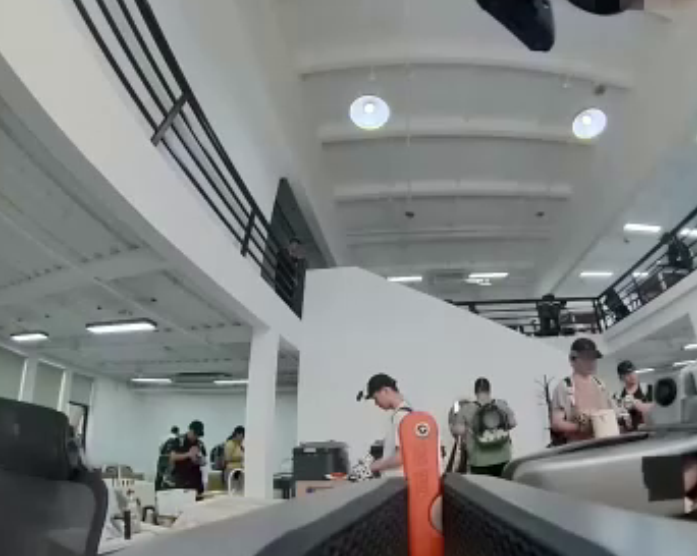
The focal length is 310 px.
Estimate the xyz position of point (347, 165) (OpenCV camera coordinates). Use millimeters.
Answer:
(-60, -2056, 5686)

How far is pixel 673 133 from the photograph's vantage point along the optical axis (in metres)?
2.99

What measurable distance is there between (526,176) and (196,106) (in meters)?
5.56

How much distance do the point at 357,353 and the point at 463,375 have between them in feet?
4.64

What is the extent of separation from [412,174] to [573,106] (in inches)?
123.10

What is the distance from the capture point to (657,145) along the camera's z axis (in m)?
3.38

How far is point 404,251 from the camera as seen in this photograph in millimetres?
7394

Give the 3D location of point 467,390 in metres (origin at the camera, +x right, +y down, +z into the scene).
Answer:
(1.447, 1.381, 3.411)

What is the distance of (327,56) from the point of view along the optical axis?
13.235ft

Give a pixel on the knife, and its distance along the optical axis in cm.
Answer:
(424, 497), 8.8 cm

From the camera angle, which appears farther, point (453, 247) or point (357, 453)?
point (453, 247)

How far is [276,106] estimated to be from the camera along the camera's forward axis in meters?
4.18

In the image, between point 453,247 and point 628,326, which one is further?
point 453,247

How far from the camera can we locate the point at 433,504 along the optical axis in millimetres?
87

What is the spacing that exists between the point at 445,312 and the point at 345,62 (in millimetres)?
3824

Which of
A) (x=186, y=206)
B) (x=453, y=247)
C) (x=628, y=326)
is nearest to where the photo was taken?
(x=186, y=206)

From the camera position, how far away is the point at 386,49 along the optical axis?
390.0 centimetres

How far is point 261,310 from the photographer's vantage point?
329.6 cm
